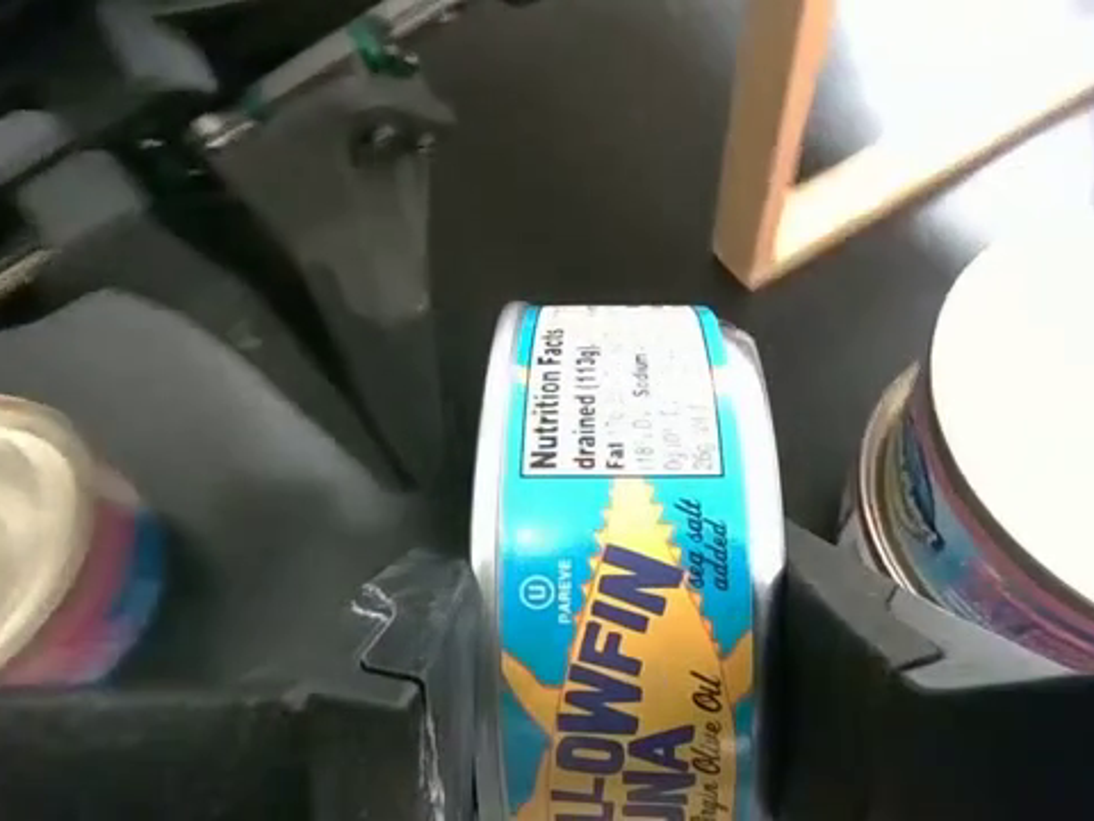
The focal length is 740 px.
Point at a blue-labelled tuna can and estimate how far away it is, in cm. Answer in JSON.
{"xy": [609, 568], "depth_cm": 7.6}
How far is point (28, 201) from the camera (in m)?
0.127
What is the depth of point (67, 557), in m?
0.175
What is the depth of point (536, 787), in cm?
7.8
